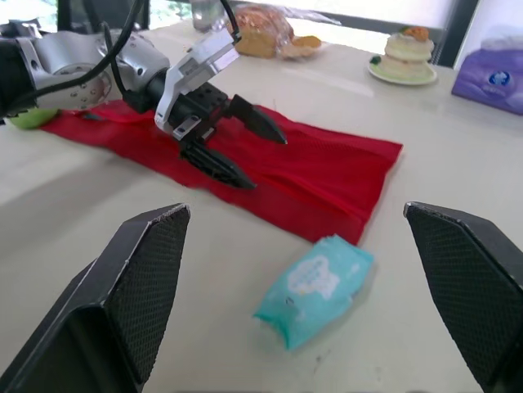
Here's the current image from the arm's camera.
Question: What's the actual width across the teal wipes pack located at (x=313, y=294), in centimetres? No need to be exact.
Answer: Roughly 5 centimetres.

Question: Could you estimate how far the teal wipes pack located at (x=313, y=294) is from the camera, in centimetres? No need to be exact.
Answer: Roughly 23 centimetres.

